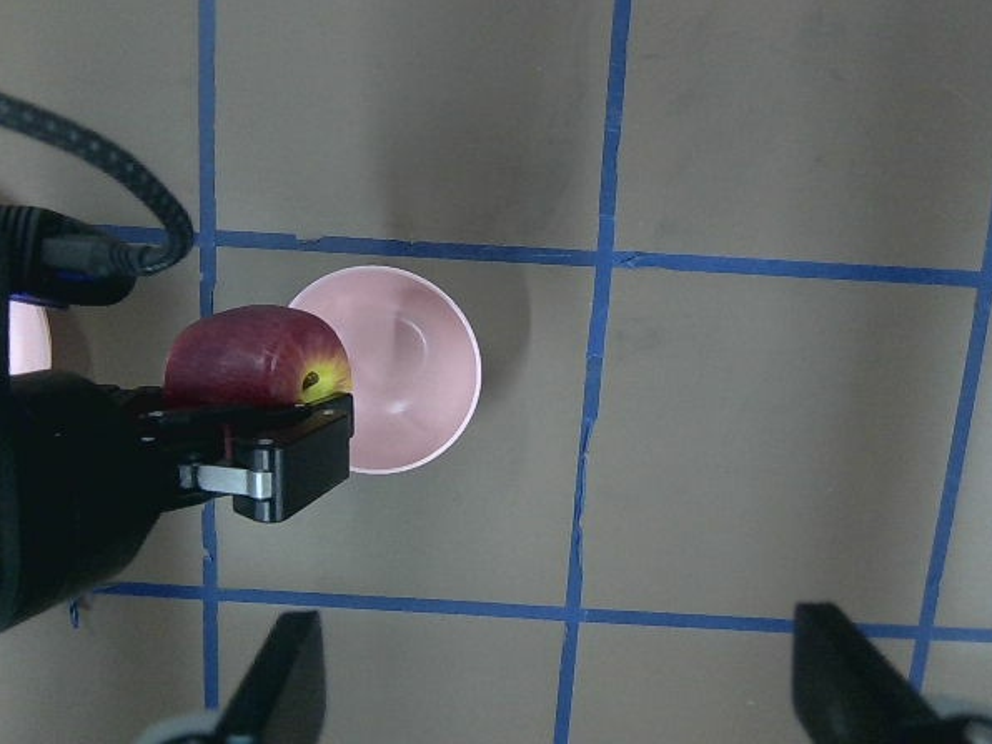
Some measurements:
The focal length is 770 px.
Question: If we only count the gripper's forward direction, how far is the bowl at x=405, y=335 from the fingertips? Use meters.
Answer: 0.33 meters.

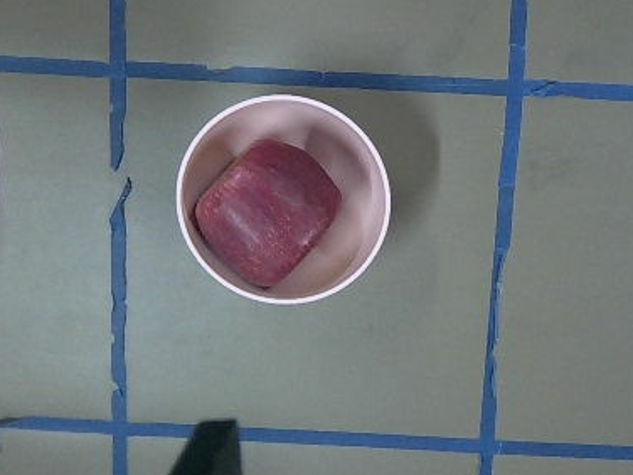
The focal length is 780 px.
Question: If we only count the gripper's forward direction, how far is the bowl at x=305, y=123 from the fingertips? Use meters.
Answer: 0.32 meters.

